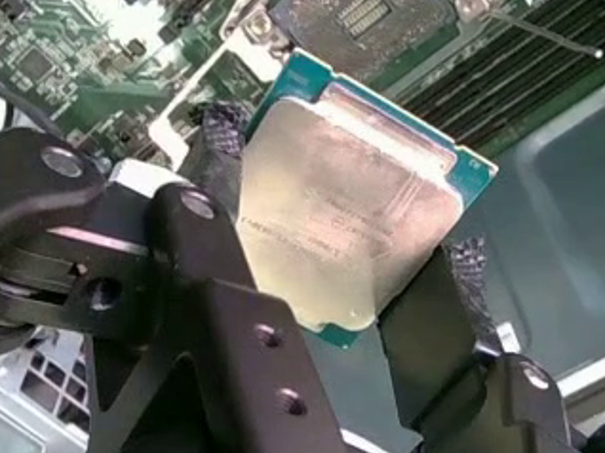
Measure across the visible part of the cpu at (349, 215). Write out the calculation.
Real span ≈ 4.3 cm
Endpoints: (241, 149), (425, 261)
Span in the image = √((425 - 241)² + (261 - 149)²) = 215 px
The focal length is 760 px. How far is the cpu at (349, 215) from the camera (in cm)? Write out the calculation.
Depth = focal length × real span / span in the image = 760 × 4.3 / 215 = 15.2 cm
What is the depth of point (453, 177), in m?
0.14
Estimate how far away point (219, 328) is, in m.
0.08
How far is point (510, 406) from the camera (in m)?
0.11
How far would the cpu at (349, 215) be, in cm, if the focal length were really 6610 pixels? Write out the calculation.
Depth = focal length × real span / span in the image = 6610 × 4.3 / 215 = 132.2 cm
